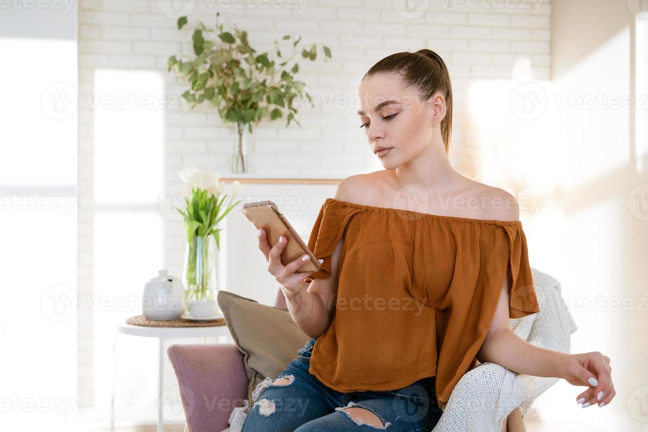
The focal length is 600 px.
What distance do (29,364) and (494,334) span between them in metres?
2.65

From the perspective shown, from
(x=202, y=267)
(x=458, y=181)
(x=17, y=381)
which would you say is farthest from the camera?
(x=17, y=381)

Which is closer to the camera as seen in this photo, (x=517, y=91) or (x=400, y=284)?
(x=400, y=284)

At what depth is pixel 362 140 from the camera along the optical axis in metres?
3.73

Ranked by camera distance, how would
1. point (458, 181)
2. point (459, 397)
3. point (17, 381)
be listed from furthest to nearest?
1. point (17, 381)
2. point (458, 181)
3. point (459, 397)

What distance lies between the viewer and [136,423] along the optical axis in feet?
10.9

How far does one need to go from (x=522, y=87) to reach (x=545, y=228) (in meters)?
0.91

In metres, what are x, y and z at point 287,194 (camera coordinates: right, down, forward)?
(-0.20, -0.12, 3.36)

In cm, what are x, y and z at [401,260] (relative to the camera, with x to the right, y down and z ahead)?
(18, 10, 140)

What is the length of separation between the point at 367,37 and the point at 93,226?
2.02 m

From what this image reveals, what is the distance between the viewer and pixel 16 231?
312 centimetres

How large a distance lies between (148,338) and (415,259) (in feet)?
8.30

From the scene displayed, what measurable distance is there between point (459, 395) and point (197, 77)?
265cm

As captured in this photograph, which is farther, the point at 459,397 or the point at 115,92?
the point at 115,92

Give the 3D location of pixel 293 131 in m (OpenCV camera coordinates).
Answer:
(-0.19, -0.52, 3.67)

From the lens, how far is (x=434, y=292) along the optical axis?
140 cm

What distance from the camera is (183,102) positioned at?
356 cm

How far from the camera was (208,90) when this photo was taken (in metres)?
3.41

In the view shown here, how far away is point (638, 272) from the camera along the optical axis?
9.70 feet

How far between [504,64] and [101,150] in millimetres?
2579

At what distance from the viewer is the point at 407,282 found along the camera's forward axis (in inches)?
54.9

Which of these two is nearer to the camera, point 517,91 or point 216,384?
point 216,384

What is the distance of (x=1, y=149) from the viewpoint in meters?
3.10
